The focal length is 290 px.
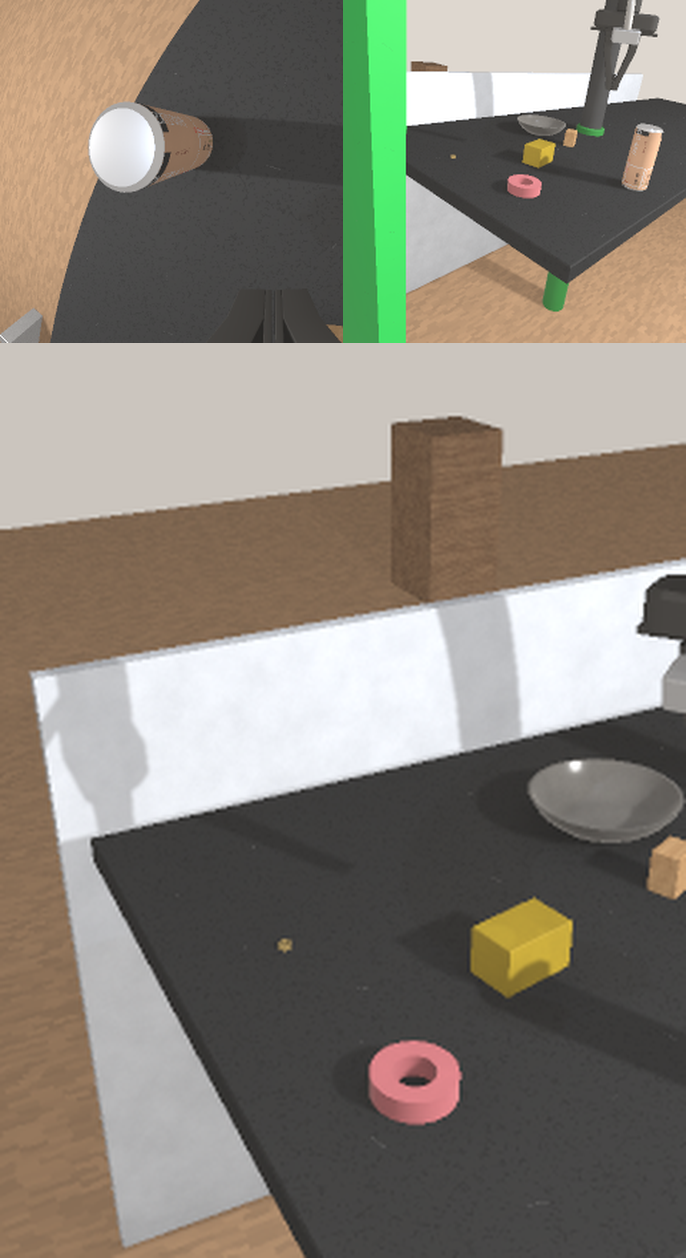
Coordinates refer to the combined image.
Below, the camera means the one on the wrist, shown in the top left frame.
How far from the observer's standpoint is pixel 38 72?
1297 mm

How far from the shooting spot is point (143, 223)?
0.32m

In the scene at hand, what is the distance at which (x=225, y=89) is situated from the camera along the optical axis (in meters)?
0.27

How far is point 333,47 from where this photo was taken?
0.759ft

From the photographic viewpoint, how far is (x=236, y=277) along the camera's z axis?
291mm

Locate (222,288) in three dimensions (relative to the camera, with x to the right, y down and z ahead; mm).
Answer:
(52, 130, 298)

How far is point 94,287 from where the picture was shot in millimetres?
362

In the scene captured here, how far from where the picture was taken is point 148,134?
161 mm

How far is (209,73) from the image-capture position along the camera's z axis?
10.93 inches
